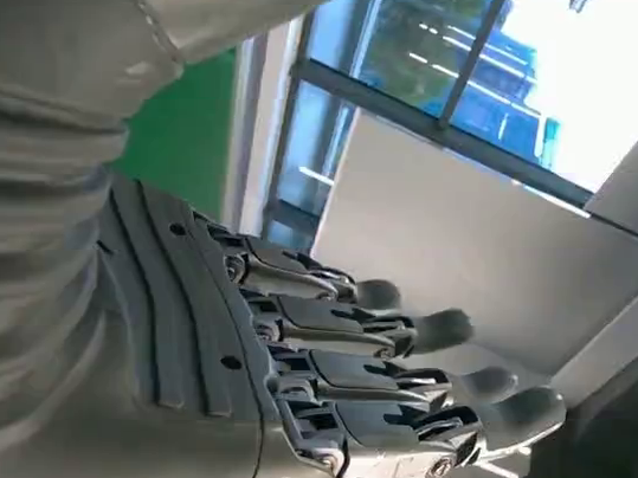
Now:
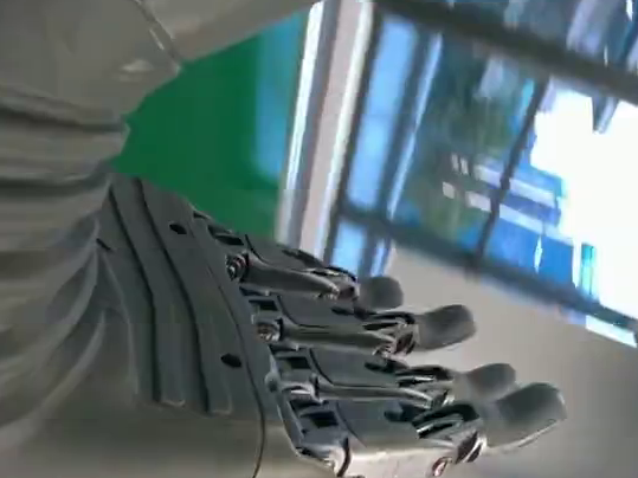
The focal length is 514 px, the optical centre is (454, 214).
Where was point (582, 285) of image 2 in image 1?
[544, 159]
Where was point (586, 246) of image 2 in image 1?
[551, 122]
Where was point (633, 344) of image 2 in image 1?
[587, 216]
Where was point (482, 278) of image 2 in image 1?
[445, 149]
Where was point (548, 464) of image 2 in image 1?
[497, 324]
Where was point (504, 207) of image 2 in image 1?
[473, 77]
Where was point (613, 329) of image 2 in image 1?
[569, 203]
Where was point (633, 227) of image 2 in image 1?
[600, 106]
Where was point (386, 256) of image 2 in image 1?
[349, 121]
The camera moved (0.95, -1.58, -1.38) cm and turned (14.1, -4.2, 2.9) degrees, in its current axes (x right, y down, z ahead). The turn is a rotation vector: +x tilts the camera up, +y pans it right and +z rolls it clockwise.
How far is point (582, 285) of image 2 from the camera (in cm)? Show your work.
Match in image 1: (544, 159)
Lens distortion: small
Corrected for the turn = (544, 159) rotated by (-14.1, 4.2, -2.9) degrees = (584, 281)
Parallax in y = 281 − 285 = -4 px, too small to triangulate
Estimated depth ≈ 307.9 cm
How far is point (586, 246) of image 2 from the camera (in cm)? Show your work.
Match in image 1: (551, 122)
Lens distortion: small
Corrected for the turn = (551, 122) rotated by (-14.1, 4.2, -2.9) degrees = (587, 243)
Parallax in y = 243 − 246 = -3 px, too small to triangulate
Estimated depth ≈ 298.9 cm
